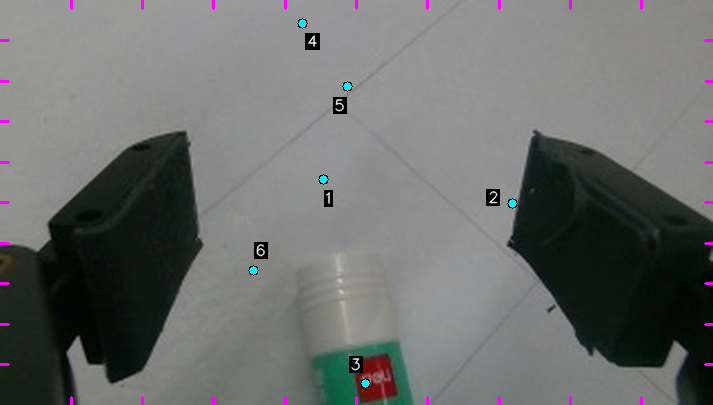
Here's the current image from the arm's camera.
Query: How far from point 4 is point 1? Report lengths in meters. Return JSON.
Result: {"value_m": 0.067}
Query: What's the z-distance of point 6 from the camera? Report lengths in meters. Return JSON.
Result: {"value_m": 0.150}
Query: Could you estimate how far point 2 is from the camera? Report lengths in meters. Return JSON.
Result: {"value_m": 0.167}
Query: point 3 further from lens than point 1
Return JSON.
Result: {"value": false}
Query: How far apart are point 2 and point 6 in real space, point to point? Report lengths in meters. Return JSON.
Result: {"value_m": 0.089}
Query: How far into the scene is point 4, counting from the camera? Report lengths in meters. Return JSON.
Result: {"value_m": 0.189}
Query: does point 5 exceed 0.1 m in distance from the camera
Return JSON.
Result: {"value": true}
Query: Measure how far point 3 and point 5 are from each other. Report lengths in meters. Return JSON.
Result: {"value_m": 0.107}
